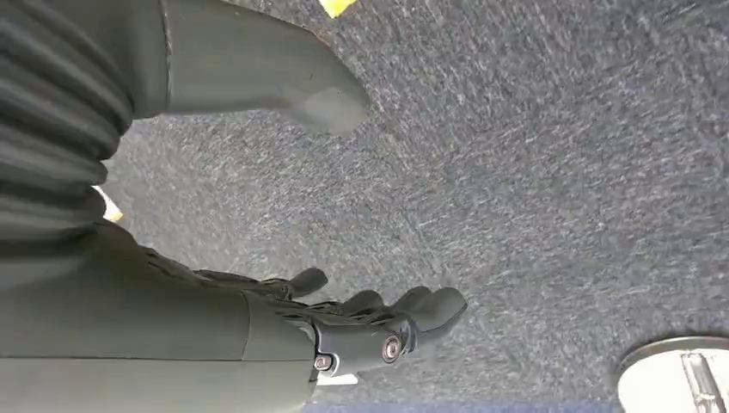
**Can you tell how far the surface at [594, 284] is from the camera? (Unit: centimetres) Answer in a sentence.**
I'd estimate 75.0 cm.

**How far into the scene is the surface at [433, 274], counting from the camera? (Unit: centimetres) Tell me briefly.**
Estimated at 90.8 cm.

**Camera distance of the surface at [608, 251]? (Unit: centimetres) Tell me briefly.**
70.4 cm, roughly.

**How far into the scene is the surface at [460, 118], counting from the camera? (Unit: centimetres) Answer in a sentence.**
It's 68.0 cm away.

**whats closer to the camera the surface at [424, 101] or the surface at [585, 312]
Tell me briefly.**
The surface at [424, 101], it seems.

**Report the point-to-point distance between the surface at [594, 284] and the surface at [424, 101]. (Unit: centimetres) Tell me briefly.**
Estimated: 50.6 cm.

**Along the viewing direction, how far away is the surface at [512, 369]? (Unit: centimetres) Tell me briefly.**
Somewhere near 97.3 cm.

